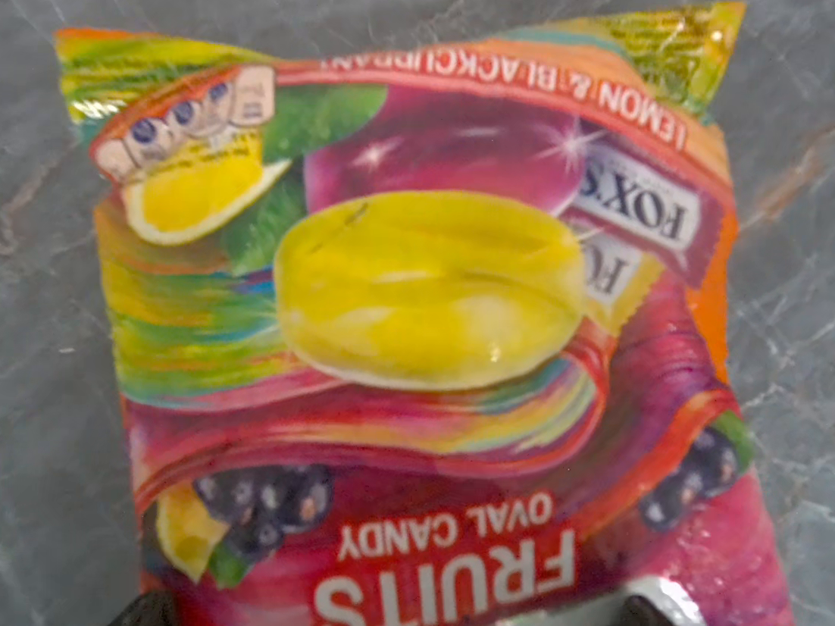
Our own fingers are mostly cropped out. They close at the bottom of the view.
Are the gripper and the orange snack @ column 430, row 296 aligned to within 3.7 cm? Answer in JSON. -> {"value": false}
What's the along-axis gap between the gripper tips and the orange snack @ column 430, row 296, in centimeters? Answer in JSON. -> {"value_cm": 1.4}
